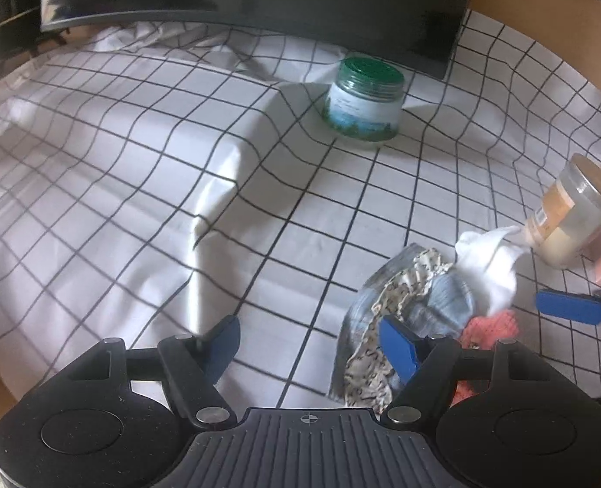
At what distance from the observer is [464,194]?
0.311 metres

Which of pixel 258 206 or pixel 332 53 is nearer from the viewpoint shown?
pixel 258 206

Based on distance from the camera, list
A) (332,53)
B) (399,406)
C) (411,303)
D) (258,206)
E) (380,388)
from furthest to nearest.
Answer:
(332,53), (258,206), (411,303), (380,388), (399,406)

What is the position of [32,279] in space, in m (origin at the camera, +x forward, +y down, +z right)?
(0.186, 0.028, -0.209)

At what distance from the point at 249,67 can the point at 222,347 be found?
390 millimetres

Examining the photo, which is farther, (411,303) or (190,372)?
(411,303)

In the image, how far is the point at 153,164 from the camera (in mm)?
263

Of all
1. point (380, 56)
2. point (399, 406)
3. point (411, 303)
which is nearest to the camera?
point (399, 406)

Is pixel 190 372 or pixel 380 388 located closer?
pixel 190 372

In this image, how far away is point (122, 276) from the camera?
0.204 metres

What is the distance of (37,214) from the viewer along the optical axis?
223mm

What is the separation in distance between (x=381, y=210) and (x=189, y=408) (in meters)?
0.245

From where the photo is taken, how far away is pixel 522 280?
0.248m

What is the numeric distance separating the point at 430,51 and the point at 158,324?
349mm

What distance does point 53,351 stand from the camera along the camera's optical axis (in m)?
0.160

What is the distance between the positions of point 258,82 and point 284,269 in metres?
0.201

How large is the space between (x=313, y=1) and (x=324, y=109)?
132mm

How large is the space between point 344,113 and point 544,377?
0.289 m

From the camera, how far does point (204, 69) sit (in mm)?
307

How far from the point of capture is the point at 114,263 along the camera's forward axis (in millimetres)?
209

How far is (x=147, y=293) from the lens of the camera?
0.652 ft

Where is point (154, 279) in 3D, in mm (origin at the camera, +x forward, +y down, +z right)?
(207, 24, -101)

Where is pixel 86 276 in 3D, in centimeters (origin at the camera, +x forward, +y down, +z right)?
(19.8, 2.4, -15.6)
